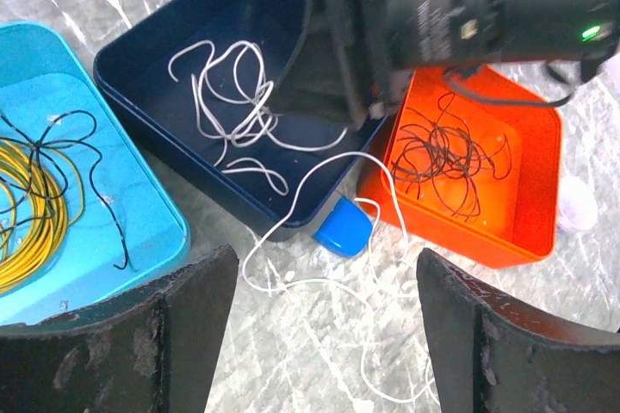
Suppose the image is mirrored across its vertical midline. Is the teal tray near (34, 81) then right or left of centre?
right
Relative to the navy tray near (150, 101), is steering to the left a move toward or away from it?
toward
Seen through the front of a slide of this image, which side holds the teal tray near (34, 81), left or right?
left
